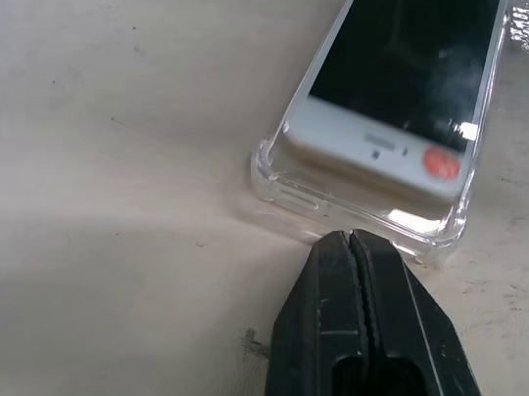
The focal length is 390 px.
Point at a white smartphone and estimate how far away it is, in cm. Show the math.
Location: (390, 102)
Edges: (313, 59), (488, 100)
Apparent size = sqrt((488 - 313)^2 + (100 - 59)^2) = 180 px
Physical size: about 5.3 cm
Distance = focal length * physical size / apparent size = 390 * 5.3 / 180 = 11.5 cm
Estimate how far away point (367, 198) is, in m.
0.103
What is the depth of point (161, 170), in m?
0.108
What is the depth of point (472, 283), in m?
0.103
